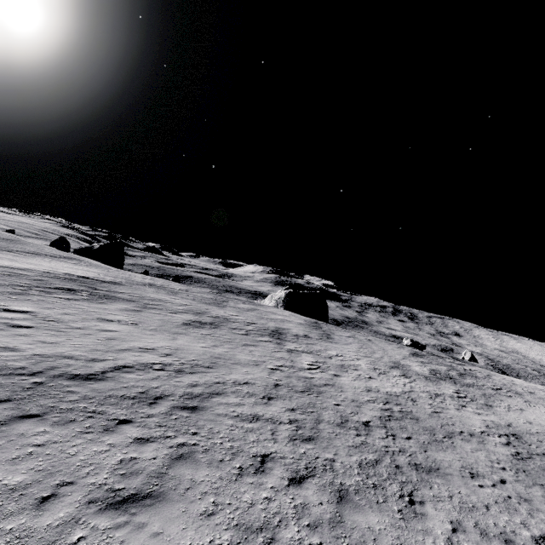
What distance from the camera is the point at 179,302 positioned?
3144 centimetres

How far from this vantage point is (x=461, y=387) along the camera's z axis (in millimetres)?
22172

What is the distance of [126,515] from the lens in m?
5.01

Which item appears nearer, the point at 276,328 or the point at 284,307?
the point at 276,328

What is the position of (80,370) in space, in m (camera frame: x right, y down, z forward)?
(-7.13, 3.65, 10.12)

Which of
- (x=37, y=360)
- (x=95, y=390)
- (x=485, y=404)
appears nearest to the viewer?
(x=95, y=390)

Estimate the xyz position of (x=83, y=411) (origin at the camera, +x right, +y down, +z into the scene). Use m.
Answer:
(-5.39, 3.96, 7.75)

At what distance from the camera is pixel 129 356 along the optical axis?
41.5 feet

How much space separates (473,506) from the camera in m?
7.72

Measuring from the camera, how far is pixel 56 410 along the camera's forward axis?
24.7 ft

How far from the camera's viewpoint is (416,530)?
6.32m

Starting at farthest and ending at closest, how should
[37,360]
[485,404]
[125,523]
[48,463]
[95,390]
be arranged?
[485,404]
[37,360]
[95,390]
[48,463]
[125,523]

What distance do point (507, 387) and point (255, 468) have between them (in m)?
30.7

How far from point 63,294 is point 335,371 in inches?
862

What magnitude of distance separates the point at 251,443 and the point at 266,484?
161cm

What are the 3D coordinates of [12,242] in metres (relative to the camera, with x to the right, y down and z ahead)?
(-45.83, -5.32, 48.00)

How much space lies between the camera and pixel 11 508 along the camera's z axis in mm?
4641

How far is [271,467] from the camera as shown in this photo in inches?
288

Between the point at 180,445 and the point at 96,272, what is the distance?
39686mm

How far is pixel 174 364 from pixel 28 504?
8170mm

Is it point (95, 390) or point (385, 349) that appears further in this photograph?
point (385, 349)

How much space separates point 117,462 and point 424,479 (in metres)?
8.81

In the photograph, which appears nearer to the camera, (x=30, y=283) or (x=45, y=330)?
(x=45, y=330)
